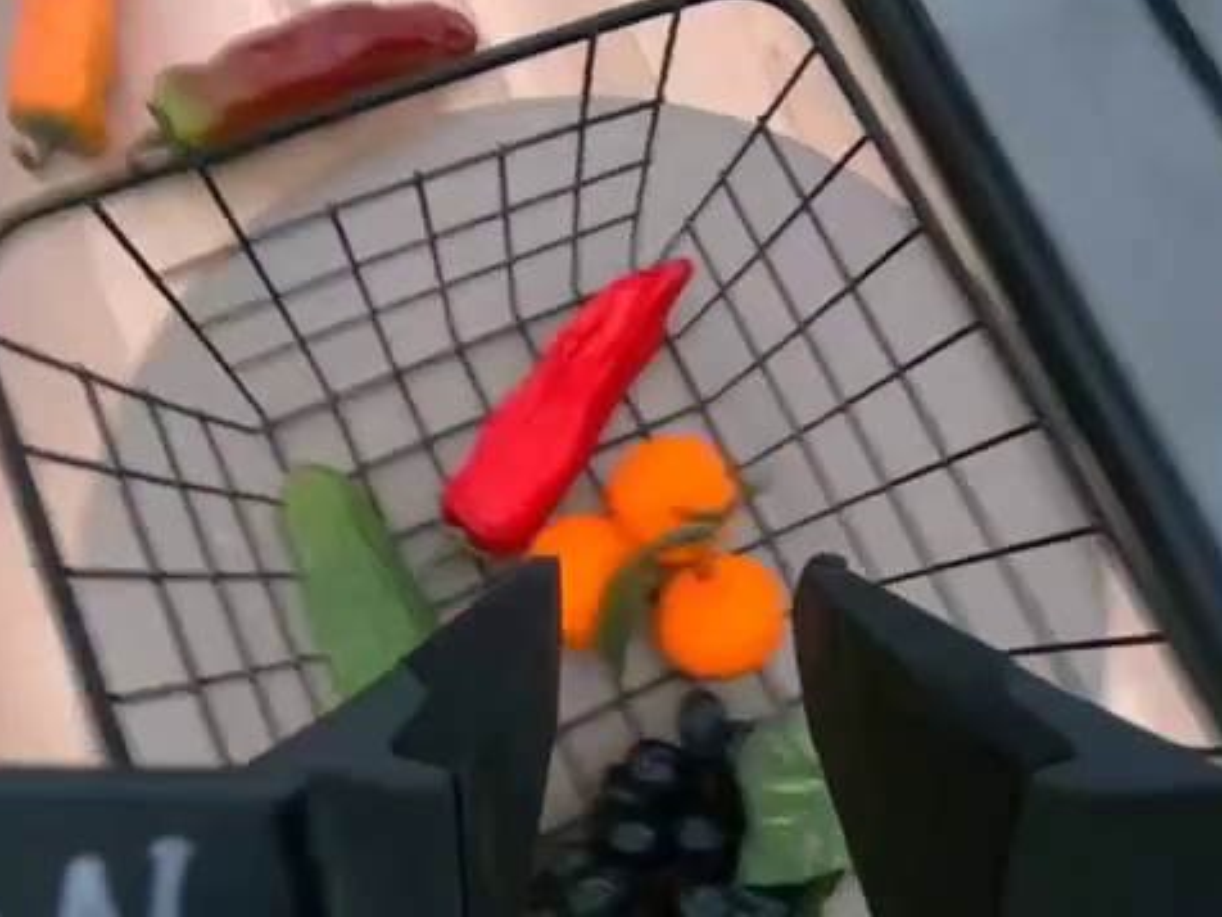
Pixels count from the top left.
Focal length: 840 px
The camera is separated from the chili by 277 millimetres.
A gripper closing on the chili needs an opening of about 32 millimetres.
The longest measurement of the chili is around 113 millimetres.
